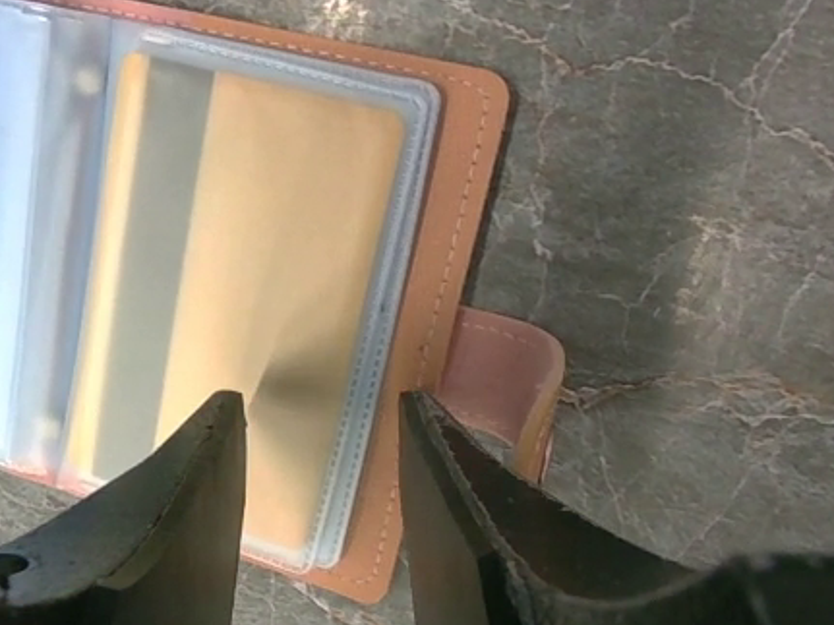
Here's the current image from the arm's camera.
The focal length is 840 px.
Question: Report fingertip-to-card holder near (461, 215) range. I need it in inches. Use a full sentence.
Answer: From the fingertips, the distance to the card holder near (461, 215) comes to 1.6 inches.

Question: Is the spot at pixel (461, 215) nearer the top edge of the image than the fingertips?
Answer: Yes.

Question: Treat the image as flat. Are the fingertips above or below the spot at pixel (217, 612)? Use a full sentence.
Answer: The fingertips appear above the spot at pixel (217, 612) in the image.

